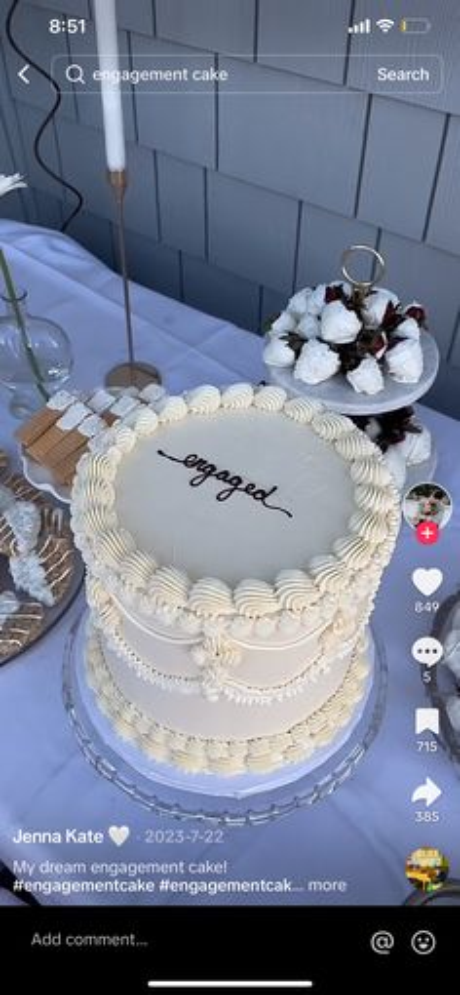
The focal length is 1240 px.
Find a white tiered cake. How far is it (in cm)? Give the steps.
Location: (232, 576)
Edge pixels: (221, 775), (244, 385)
Apparent size = sqrt((244 - 221)^2 + (775 - 385)^2) = 391 px
Physical size ≈ 27.4 cm
Depth = focal length * physical size / apparent size = 1240 * 27.4 / 391 = 86.9 cm
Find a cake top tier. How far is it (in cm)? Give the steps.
Location: (232, 506)
Edge pixels: (73, 510), (396, 498)
Apparent size = sqrt((396 - 73)^2 + (510 - 498)^2) = 323 px
Physical size ≈ 22.6 cm
Depth = focal length * physical size / apparent size = 1240 * 22.6 / 323 = 86.8 cm
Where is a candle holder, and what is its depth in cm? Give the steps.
Location: (133, 363)
Edge pixels: (117, 170), (133, 385)
Apparent size = sqrt((133 - 117)^2 + (385 - 170)^2) = 216 px
Physical size ≈ 22.2 cm
Depth = focal length * physical size / apparent size = 1240 * 22.2 / 216 = 127.4 cm
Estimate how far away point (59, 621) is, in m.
1.057
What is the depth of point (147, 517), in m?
0.862
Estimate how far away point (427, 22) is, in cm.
115.2
